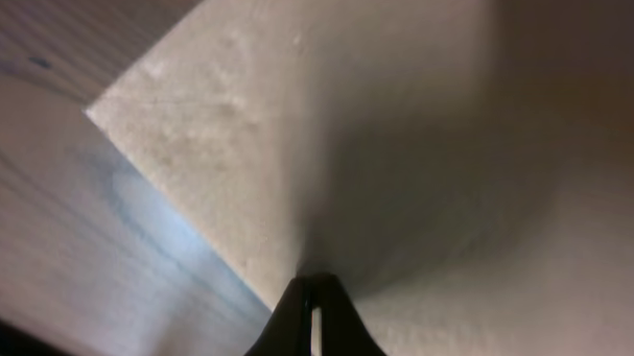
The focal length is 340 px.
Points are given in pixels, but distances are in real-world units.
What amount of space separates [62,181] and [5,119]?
48mm

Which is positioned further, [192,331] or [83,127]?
[192,331]

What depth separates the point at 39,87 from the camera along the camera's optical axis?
195mm

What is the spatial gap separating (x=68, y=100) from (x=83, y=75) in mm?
19

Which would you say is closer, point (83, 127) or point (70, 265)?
point (83, 127)

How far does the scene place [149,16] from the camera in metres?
0.179

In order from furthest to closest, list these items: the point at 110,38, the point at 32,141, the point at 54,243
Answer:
the point at 54,243 → the point at 32,141 → the point at 110,38

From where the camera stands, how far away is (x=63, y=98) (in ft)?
0.644

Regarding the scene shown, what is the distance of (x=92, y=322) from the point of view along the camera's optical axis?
25.0 cm

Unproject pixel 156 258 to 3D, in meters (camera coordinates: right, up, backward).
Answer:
(-0.110, -0.055, -0.228)

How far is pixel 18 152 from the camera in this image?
209 millimetres

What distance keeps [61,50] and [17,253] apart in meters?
0.151

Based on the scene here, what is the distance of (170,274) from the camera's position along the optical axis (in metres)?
0.232

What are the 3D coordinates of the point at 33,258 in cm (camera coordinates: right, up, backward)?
(-20.1, -5.7, -23.5)

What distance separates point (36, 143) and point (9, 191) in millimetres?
43

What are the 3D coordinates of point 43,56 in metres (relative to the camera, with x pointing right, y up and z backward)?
(-0.157, 0.069, -0.189)

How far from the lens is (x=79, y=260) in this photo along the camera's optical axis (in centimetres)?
23.3

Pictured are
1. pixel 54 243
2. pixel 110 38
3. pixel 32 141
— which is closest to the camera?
pixel 110 38

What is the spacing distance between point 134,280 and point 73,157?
9.3 cm

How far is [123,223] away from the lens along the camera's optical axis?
22.1 centimetres

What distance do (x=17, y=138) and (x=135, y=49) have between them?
101mm

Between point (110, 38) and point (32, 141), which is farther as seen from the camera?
point (32, 141)

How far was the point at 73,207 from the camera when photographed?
0.220m
